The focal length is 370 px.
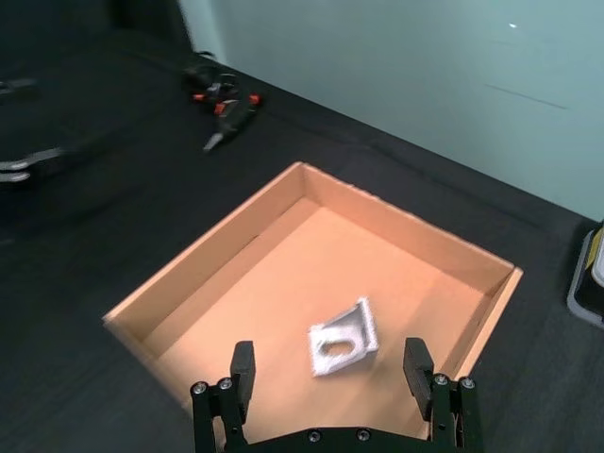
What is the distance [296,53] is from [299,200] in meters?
0.588

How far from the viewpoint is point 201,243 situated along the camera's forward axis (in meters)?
0.283

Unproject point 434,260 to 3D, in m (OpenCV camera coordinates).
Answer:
(0.108, 0.026, 0.300)

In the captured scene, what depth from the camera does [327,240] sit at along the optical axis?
329mm

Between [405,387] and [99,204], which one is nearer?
[405,387]

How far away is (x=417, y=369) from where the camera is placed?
145mm

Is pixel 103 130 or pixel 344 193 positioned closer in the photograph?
pixel 344 193

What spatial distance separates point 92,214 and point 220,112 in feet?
0.594

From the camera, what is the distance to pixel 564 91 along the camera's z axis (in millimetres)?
514

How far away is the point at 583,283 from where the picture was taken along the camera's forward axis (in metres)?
0.263

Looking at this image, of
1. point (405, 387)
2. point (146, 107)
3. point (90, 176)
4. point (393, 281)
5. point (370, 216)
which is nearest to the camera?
point (405, 387)

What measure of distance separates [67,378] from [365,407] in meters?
0.206

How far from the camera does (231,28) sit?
0.925 m

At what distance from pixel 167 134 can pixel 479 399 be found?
16.33 inches

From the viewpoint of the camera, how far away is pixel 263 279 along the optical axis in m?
0.304

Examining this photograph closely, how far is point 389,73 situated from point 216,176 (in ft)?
1.494

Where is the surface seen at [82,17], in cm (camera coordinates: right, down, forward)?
(-42.9, -41.2, 72.2)

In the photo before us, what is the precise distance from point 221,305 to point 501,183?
29.1 cm

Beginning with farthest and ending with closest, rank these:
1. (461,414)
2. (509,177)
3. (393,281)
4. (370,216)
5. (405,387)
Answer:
(509,177), (370,216), (393,281), (405,387), (461,414)

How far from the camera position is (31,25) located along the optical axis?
0.682m

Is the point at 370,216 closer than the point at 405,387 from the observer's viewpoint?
No

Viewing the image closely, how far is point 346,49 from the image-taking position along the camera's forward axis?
72.5 centimetres

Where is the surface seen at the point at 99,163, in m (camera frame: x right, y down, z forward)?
(-0.228, -0.072, 0.417)
